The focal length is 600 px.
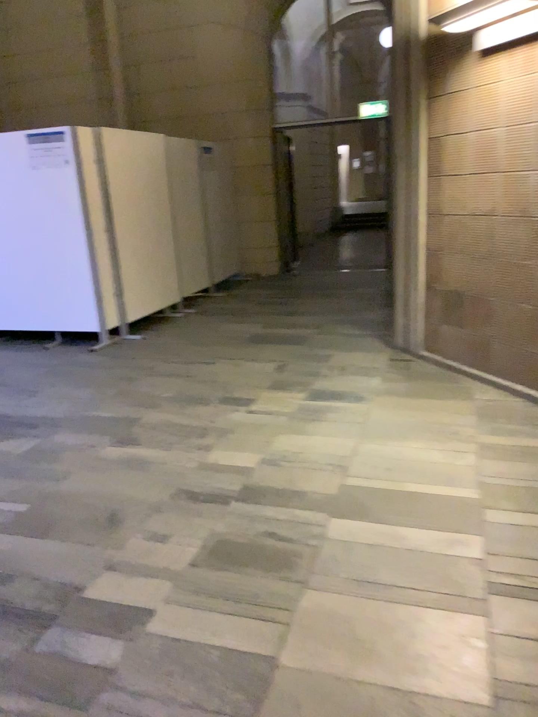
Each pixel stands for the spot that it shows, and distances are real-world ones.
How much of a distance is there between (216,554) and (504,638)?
104 centimetres

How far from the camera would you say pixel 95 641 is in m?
1.87

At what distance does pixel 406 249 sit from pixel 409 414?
1.51 meters

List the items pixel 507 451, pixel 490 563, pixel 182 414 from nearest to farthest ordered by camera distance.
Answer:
pixel 490 563 < pixel 507 451 < pixel 182 414

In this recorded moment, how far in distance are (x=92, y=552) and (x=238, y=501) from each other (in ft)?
2.13

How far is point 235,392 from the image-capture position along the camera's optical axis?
4.12m

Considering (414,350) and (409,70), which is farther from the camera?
(414,350)

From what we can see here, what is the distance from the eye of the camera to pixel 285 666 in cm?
173

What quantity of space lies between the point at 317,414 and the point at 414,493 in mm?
1070

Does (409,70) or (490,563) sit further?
(409,70)

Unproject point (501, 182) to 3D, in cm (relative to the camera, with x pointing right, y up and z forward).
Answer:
(140, 101, 358)

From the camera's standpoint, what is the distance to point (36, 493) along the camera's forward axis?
2.88m

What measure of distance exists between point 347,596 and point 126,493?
1250 mm

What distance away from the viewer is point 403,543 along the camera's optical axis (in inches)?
89.8

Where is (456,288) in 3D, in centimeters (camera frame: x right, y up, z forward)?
(131, 43, 413)

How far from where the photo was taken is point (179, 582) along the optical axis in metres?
2.13

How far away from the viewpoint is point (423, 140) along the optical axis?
4160 mm

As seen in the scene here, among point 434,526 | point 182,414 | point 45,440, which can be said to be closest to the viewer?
point 434,526

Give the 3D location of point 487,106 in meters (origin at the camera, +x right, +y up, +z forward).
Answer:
(1.32, 1.47, 3.60)

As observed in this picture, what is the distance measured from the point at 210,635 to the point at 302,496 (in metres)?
0.91

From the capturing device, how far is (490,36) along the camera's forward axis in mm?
3453

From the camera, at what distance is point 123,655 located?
5.94ft
